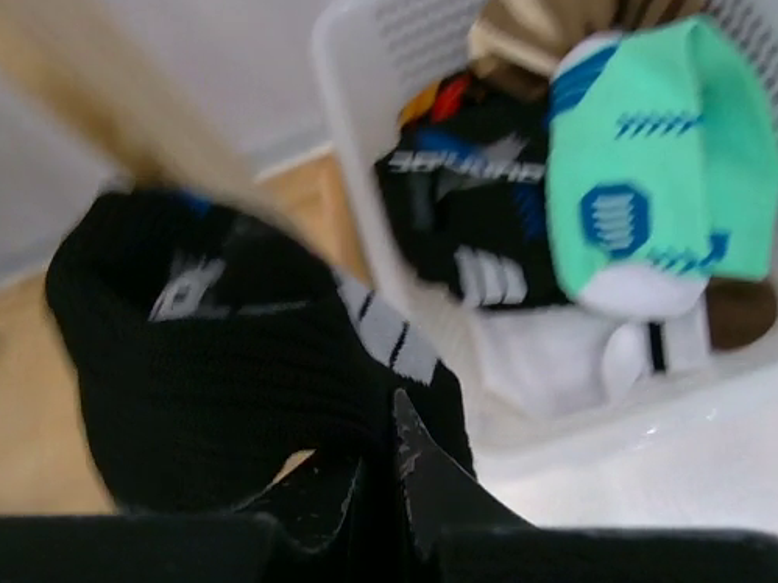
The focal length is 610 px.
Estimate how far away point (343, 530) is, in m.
0.071
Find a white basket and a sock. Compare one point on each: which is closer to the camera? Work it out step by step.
White basket: pixel (392, 38), depth: about 44.7 cm
Sock: pixel (462, 181), depth: about 38.4 cm
Comparison: 38.4 < 44.7
Closer: sock
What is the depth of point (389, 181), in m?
0.378
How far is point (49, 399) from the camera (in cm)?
51.2
